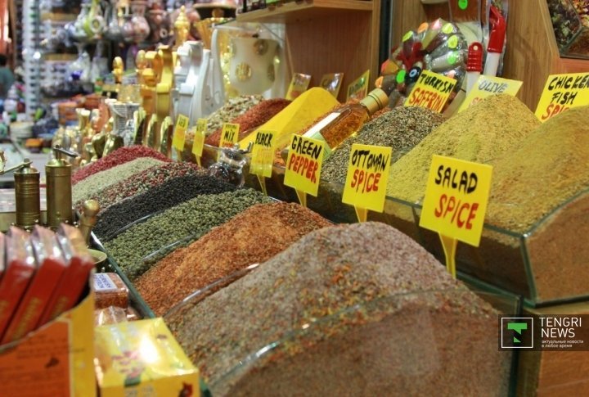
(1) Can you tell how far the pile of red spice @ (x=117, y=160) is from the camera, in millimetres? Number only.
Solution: 2711
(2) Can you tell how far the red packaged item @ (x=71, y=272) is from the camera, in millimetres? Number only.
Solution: 1162
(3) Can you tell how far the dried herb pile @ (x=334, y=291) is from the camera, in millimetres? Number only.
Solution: 1292
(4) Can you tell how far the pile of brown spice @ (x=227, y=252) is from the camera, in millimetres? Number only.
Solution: 1579
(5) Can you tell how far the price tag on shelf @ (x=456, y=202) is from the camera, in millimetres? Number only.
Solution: 1392
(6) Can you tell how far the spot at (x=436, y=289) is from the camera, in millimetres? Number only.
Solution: 1307
